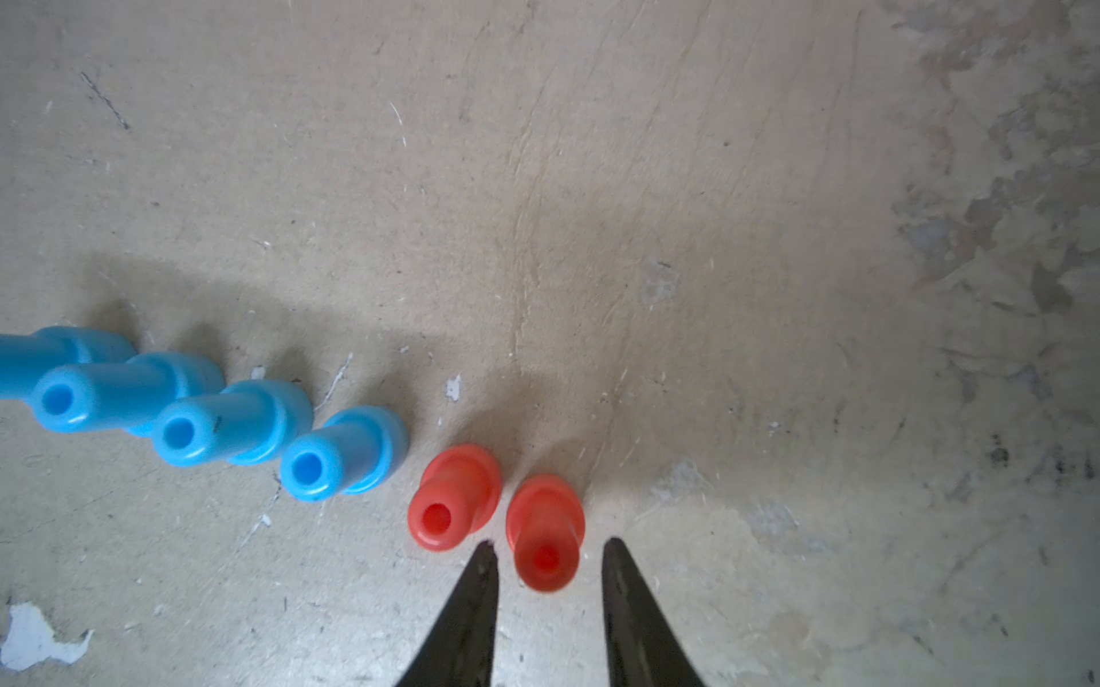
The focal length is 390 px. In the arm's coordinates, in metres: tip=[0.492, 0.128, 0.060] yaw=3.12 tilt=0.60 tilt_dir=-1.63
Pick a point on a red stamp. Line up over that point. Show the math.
Red stamp: pixel (543, 536)
Going straight down, the gripper lands at: (549, 553)
Error right in the image ≈ -0.001 m
Error up in the image ≈ 0.004 m
Image right, in the arm's axes = (cos(yaw), sin(yaw)) = (cos(3.12), sin(3.12)) = (-1.000, 0.022)
Image up, in the arm's axes = (-sin(yaw), cos(yaw)) = (-0.022, -1.000)
Move = error right × image right + error up × image up = -0.001 × (-1.000, 0.022) + 0.004 × (-0.022, -1.000) = (0.001, -0.004) m
Target = tip + move = (0.492, 0.128) + (0.001, -0.004) = (0.493, 0.124) m
Length of the move = √(0.001² + (-0.004)²) = 0.004 m
Lined up to begin with (within 0.02 m)? 0.004 < 0.02, so yes
